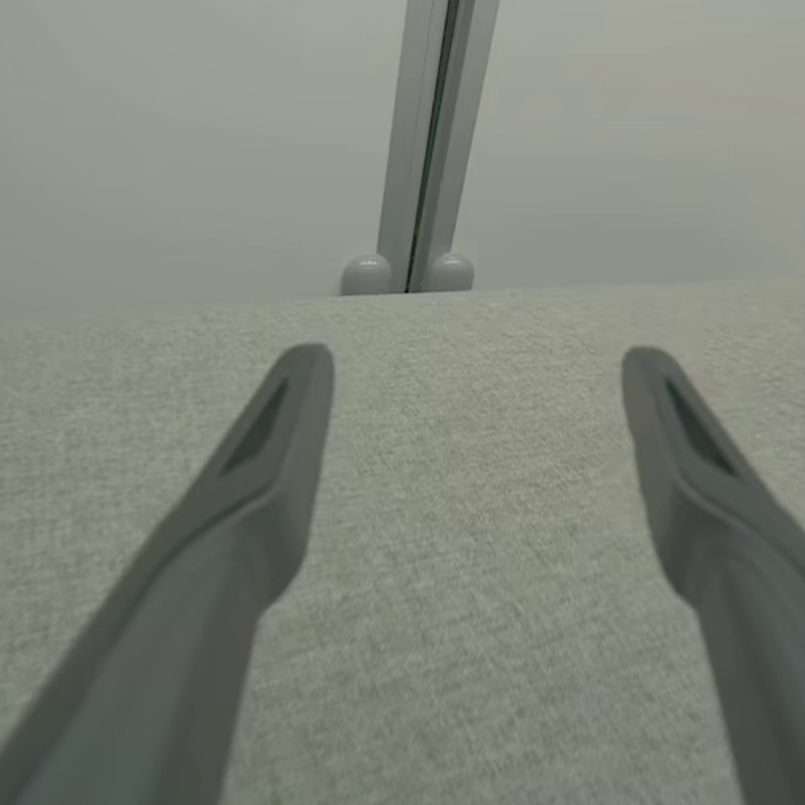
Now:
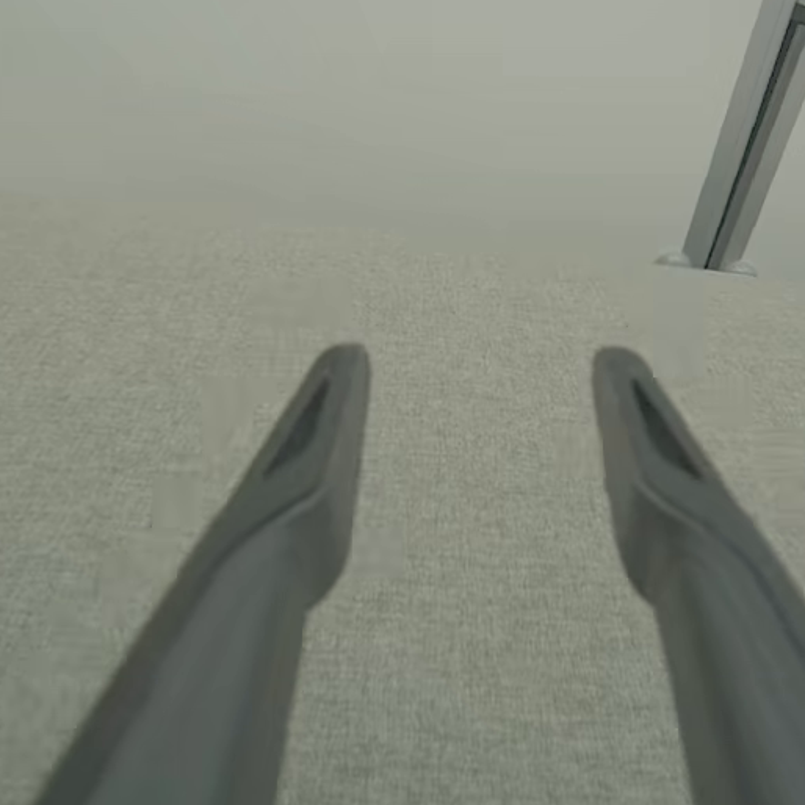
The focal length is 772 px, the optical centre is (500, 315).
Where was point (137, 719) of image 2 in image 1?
on the gripper
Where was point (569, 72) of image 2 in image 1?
[164, 22]
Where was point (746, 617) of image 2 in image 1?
on the gripper
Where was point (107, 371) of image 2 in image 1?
out of view
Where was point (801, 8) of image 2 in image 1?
out of view
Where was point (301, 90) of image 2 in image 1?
out of view
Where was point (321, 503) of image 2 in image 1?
on the gripper
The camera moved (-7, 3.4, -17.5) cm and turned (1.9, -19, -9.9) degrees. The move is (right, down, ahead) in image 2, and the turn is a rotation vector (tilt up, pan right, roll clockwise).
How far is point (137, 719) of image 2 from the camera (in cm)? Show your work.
In image 1: it moves with the camera, so can't triangulate
Estimated depth ≈ 6.1 cm
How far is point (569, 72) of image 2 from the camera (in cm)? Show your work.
In image 1: (164, 22)
Lens distortion: small
With the camera's turn undone = (164, 22) rotated by (-1.9, 19, 9.9) degrees = (487, 43)
Shift in x = 487 - 569 = -82 px
Pixels from centre = 487 - 500 = -13 px
Depth = (focal length × move right - pixels from centre × move ahead) / shift = (772 × (-7) - (-13) × (-17.5)) / (-82) = (-5404 - 227.5) / (-82) = -5631.5 / (-82) = 68.7 cm
